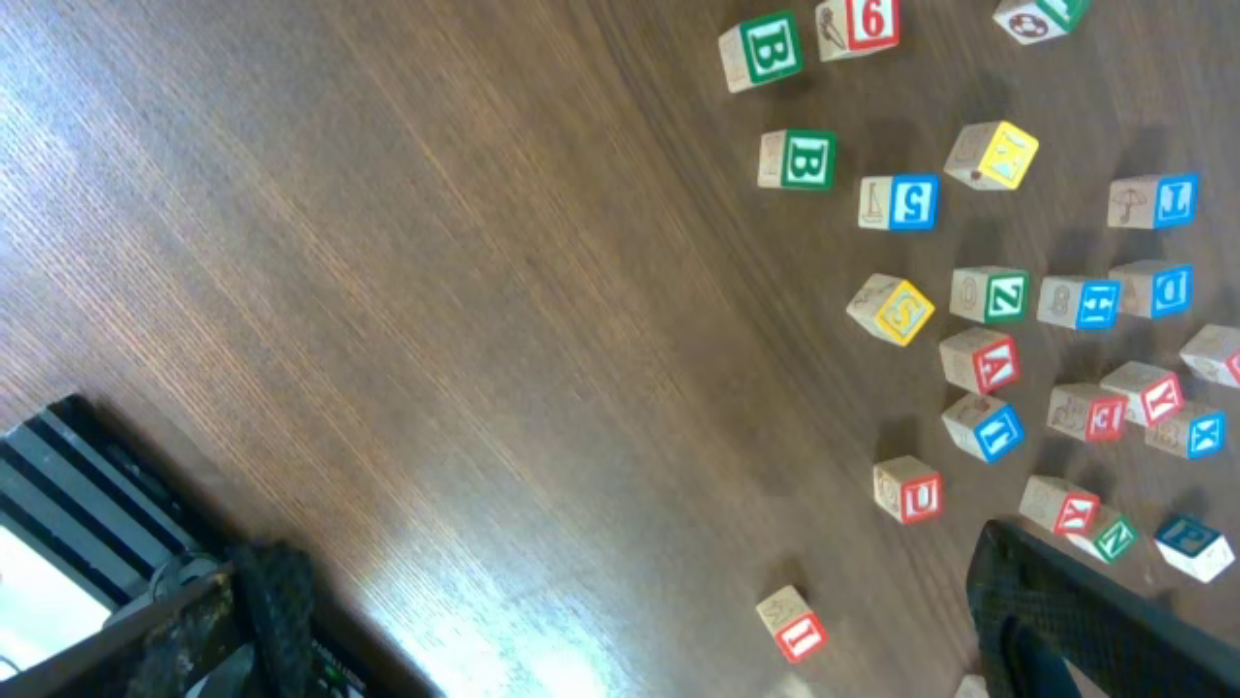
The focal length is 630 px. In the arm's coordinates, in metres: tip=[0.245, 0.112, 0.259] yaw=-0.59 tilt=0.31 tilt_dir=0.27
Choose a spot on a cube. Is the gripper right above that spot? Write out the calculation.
Cube: pixel (996, 148)
Where the gripper would land: (522, 304)
Gap right in the picture ≈ 0.270 m
Gap up in the picture ≈ 0.089 m
Picture right, in the arm's axes = (cos(yaw), sin(yaw)) = (cos(-0.59), sin(-0.59)) = (0.831, -0.556)
Picture up, in the arm's axes = (-sin(yaw), cos(yaw)) = (0.556, 0.831)
Move = gap right · picture right + gap up · picture up = 0.270 · (0.831, -0.556) + 0.089 · (0.556, 0.831) = (0.274, -0.076) m
Goal = tip + move = (0.245, 0.112) + (0.274, -0.076) = (0.519, 0.036) m
Distance to move = √(0.274² + (-0.076)²) = 0.284 m
Lined up (within 0.02 m)? 0.284 ≥ 0.02, so no
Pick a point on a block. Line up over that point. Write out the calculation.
Block: pixel (888, 307)
Where the gripper would land: (522, 304)
Gap right in the picture ≈ 0.211 m
Gap up in the picture ≈ -0.002 m
Picture right, in the arm's axes = (cos(yaw), sin(yaw)) = (cos(-0.59), sin(-0.59)) = (0.831, -0.556)
Picture up, in the arm's axes = (-sin(yaw), cos(yaw)) = (0.556, 0.831)
Move = gap right · picture right + gap up · picture up = 0.211 · (0.831, -0.556) + (-0.002) · (0.556, 0.831) = (0.174, -0.119) m
Goal = tip + move = (0.245, 0.112) + (0.174, -0.119) = (0.419, -0.007) m
Distance to move = √(0.174² + (-0.119)²) = 0.211 m
Already lined up (within 0.02 m)? 0.211 ≥ 0.02, so no
